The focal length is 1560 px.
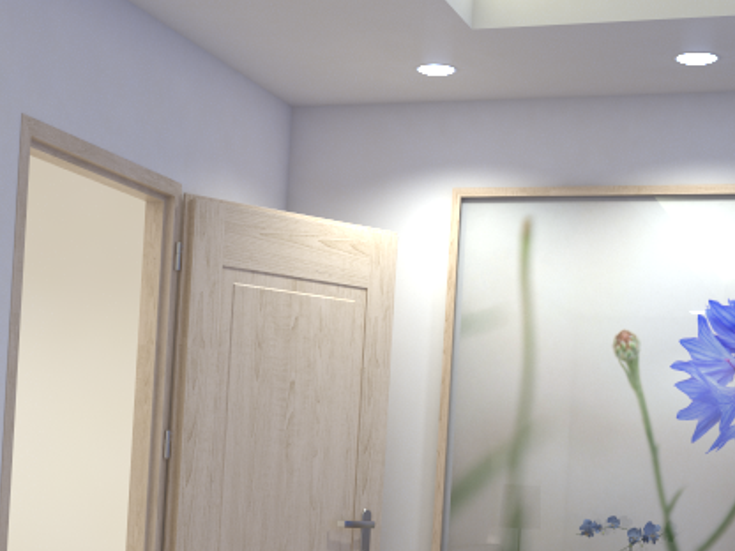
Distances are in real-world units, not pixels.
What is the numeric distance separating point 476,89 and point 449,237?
0.50 metres

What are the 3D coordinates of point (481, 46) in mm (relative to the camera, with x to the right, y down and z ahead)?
(339, -681, 4871)

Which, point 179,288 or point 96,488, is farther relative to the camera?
point 96,488

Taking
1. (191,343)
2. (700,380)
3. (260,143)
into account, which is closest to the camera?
(191,343)

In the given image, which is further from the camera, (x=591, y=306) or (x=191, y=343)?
(x=591, y=306)

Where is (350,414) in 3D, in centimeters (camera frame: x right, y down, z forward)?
(-6, 46, 523)

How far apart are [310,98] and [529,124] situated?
2.53ft

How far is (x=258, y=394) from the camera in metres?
4.97

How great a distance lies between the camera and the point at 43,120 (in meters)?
4.11

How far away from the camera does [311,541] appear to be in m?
5.08

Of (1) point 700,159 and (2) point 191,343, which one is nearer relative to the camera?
(2) point 191,343

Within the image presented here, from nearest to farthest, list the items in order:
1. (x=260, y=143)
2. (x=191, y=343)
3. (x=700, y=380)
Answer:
1. (x=191, y=343)
2. (x=700, y=380)
3. (x=260, y=143)

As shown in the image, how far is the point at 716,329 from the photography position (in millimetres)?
5156

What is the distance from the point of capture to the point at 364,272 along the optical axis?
17.4 feet

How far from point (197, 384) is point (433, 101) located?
142 cm

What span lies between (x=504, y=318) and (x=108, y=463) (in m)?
1.59

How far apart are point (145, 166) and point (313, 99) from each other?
1120mm

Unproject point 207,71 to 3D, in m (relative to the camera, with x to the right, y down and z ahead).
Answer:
(-0.51, -0.64, 5.07)

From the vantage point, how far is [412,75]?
524 cm

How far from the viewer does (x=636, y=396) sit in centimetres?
521

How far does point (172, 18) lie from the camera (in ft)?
15.5

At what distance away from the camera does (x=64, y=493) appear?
19.2 ft

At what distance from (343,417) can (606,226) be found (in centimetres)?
108
